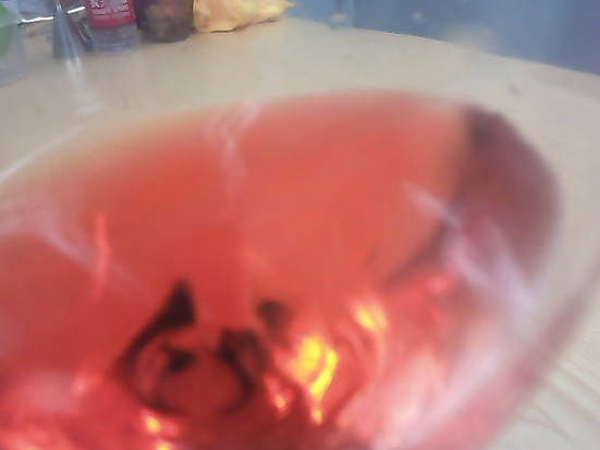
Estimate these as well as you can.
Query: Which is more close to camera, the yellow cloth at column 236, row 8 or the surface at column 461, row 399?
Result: the surface at column 461, row 399
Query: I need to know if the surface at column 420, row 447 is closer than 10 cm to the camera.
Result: no
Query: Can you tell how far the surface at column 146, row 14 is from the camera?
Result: 70.9 cm
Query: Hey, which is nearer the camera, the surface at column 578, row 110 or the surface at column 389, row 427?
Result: the surface at column 389, row 427
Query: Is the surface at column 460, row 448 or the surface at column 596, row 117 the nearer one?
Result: the surface at column 460, row 448
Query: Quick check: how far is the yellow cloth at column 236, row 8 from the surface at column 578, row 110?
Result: 57.7 cm
